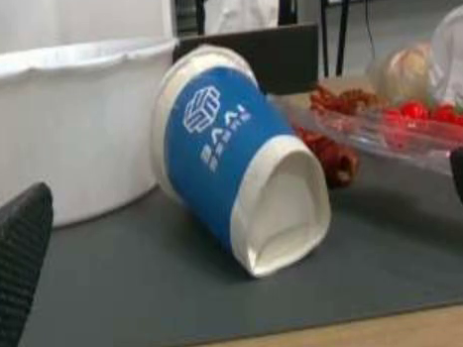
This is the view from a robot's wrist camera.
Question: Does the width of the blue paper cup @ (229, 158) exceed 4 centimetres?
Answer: Yes.

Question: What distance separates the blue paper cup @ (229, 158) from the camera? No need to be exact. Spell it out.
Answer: Twenty-six centimetres.

